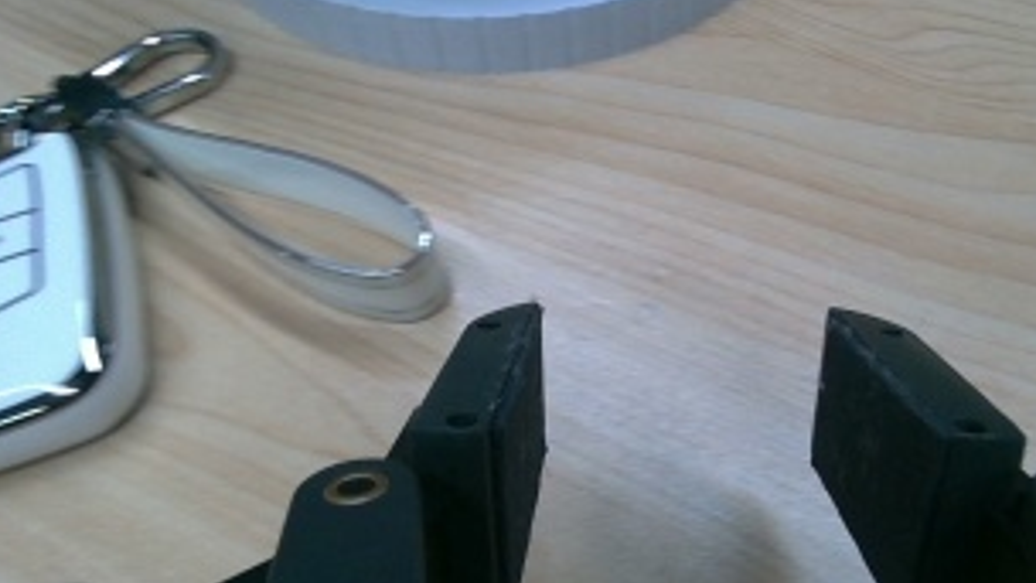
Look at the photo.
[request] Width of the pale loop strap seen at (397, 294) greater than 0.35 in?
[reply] yep
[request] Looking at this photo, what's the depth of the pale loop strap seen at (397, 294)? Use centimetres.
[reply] 13.3 cm
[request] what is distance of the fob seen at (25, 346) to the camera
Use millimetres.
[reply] 118 mm
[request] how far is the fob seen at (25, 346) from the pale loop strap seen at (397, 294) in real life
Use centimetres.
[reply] 5.8 cm
